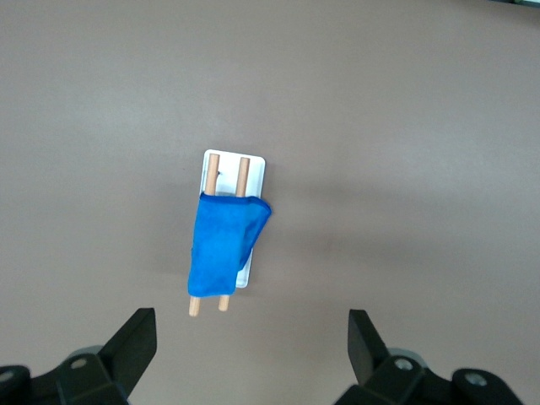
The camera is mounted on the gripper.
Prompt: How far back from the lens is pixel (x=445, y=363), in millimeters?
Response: 648 mm

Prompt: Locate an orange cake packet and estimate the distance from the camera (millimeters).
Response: not found

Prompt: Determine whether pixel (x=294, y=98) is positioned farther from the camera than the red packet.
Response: red packet not found

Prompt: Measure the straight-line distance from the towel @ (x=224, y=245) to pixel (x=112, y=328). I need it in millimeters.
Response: 327 mm

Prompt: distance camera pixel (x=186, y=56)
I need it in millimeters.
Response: 552 mm

